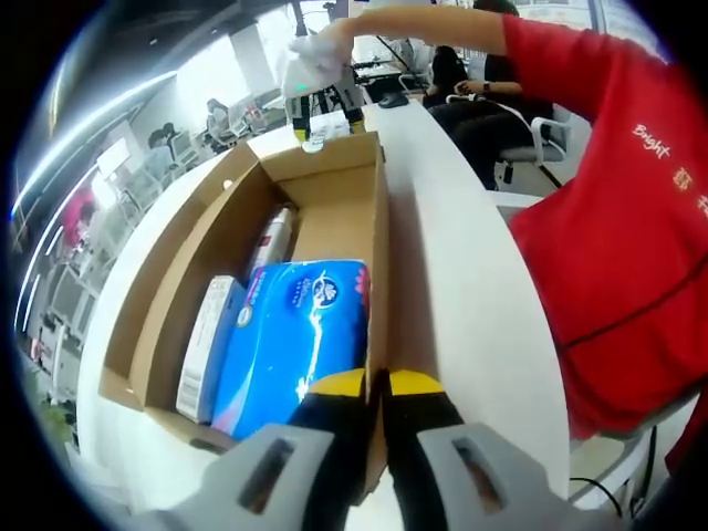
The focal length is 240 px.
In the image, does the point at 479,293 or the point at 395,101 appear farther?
the point at 395,101

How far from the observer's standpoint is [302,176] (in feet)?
0.89

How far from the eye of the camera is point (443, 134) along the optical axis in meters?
0.40

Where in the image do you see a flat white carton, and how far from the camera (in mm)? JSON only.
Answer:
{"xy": [205, 343], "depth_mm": 135}

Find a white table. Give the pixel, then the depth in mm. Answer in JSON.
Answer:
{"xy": [454, 288], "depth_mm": 201}

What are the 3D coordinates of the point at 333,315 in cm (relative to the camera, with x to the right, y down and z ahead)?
(-2.1, 2.8, 13.9)

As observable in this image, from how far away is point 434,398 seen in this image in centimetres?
7.4

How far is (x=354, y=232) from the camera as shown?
0.26 meters

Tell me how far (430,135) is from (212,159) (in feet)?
2.85

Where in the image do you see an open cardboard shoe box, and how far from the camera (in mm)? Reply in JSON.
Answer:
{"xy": [331, 166], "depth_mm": 259}

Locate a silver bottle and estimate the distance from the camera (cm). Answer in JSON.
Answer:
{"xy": [271, 238], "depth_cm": 24.2}

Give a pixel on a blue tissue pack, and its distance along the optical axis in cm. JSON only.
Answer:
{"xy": [293, 339], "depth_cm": 13.3}

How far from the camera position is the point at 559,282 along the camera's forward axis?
17.3cm

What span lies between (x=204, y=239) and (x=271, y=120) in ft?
11.98

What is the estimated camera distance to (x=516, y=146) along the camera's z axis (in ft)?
2.29

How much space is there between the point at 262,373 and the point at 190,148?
3.88 meters

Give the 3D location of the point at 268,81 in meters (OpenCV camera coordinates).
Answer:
(-1.570, -2.952, 2.549)

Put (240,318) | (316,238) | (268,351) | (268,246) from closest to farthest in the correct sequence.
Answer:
(268,351), (240,318), (268,246), (316,238)

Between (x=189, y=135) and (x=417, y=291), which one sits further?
(x=189, y=135)

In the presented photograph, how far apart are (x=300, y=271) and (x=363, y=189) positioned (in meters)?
0.16

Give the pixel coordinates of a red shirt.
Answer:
(620,222)

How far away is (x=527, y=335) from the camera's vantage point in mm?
158

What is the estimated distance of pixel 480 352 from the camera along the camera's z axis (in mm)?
161
